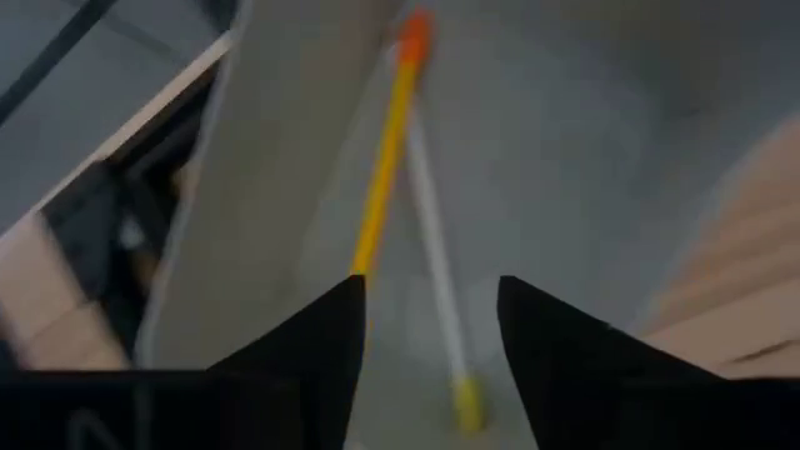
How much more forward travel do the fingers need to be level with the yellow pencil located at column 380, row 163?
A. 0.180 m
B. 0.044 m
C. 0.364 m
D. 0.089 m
D
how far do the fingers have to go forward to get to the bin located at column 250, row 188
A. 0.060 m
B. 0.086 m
A
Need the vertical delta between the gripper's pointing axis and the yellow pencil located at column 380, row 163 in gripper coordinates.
up 0.020 m
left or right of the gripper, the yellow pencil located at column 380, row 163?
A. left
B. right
A
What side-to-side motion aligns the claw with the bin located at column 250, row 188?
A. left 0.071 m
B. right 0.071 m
A
